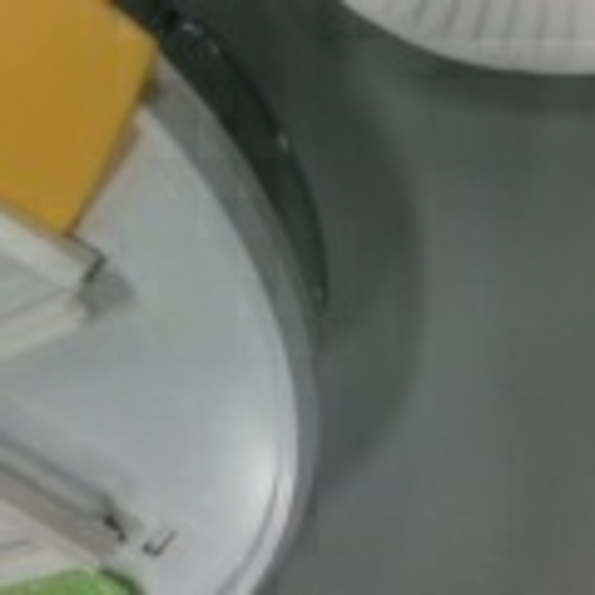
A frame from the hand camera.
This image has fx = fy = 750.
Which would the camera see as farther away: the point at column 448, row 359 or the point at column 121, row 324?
The farther one is the point at column 448, row 359.

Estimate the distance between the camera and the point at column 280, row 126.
It's about 26.5 cm away.

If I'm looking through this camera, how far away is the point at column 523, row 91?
24.7 cm or so.

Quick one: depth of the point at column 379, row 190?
I'd estimate 27.0 cm.

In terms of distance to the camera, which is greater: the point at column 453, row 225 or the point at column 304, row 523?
The point at column 304, row 523, I'd say.

